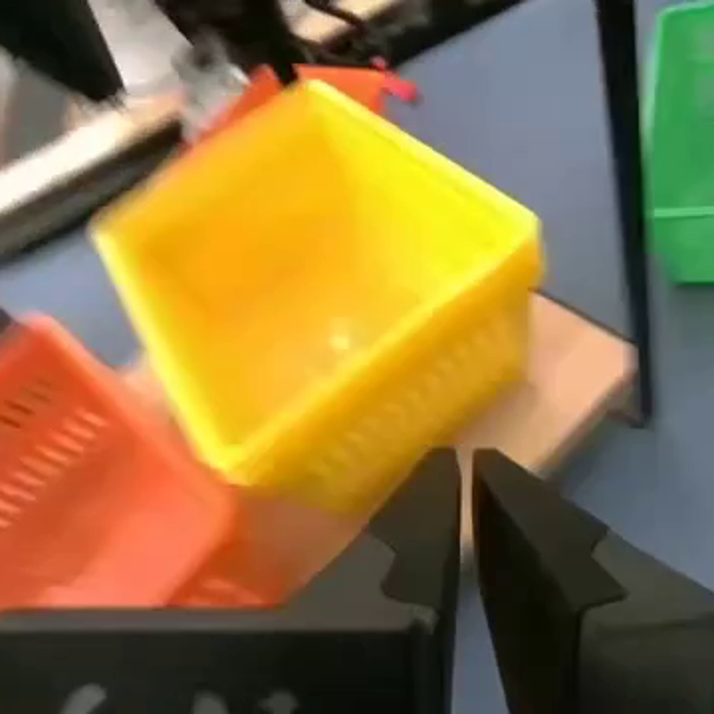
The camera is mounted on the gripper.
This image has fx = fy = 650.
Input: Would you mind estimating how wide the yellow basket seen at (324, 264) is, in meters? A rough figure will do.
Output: About 0.11 meters, judging by the image.
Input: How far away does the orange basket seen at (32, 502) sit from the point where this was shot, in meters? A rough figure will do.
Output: I'd estimate 0.27 meters.
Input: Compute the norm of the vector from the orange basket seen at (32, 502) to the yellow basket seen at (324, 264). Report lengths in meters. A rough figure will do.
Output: Approximately 0.16 meters.
